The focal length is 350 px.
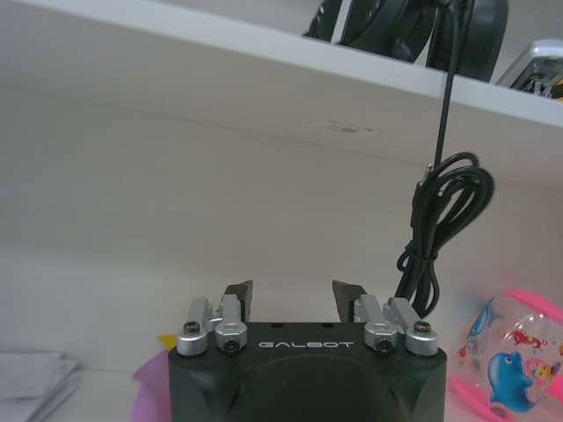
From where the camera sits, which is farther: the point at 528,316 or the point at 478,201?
the point at 528,316

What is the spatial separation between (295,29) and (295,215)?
0.831 feet

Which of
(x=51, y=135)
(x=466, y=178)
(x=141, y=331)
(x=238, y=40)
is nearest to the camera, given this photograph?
(x=466, y=178)

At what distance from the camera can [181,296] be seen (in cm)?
47.9

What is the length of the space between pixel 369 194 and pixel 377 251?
0.279 ft

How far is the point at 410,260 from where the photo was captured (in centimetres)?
22.6

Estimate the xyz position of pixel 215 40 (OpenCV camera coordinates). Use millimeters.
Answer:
(-38, -106, 209)

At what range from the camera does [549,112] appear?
25.3 cm

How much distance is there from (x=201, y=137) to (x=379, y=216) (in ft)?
0.91

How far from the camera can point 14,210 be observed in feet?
1.42

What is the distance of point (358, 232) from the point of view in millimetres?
507

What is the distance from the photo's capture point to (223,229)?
1.568 ft

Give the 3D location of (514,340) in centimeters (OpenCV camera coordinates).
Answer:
(31.7, 17.1, 46.0)

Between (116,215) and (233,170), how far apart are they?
6.53 inches

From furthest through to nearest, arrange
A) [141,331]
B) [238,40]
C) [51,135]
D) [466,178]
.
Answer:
[141,331]
[51,135]
[238,40]
[466,178]

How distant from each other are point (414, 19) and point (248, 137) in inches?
10.17

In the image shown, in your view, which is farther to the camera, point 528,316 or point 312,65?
point 528,316

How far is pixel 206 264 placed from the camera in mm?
481

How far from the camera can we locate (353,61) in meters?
0.22

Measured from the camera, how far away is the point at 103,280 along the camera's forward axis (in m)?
0.46

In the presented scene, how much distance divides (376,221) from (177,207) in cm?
28.6

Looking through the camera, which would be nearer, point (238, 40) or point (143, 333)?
point (238, 40)

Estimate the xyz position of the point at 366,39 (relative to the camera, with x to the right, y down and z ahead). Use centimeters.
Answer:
(6.6, -13.2, 25.8)
